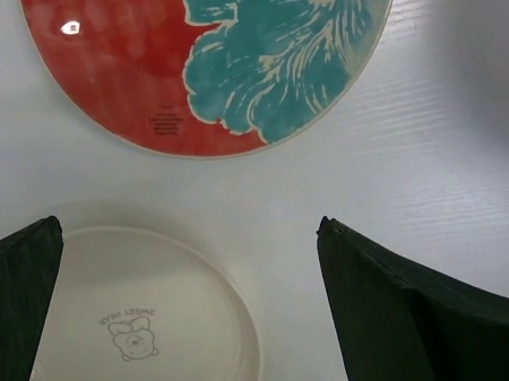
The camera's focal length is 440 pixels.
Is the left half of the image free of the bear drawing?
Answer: no
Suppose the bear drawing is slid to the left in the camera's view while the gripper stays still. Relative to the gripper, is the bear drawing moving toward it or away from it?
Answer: away from it
